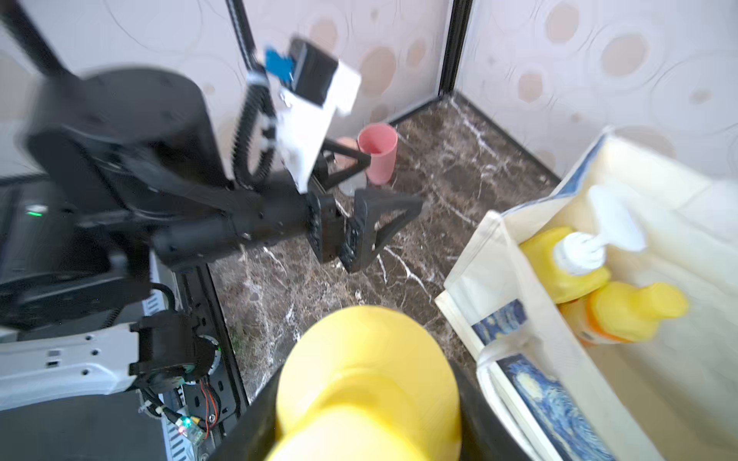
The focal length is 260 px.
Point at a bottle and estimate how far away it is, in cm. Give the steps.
Location: (621, 314)
Endpoints: (622, 283), (626, 342)
Apparent size = √((626 - 622)² + (342 - 283)²) = 59 px
Physical size ≈ 5.4 cm
Distance from the camera = focal length × physical size / apparent size = 260 × 5.4 / 59 = 23.8 cm
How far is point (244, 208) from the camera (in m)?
0.181
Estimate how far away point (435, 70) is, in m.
0.696
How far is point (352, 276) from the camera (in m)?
0.493
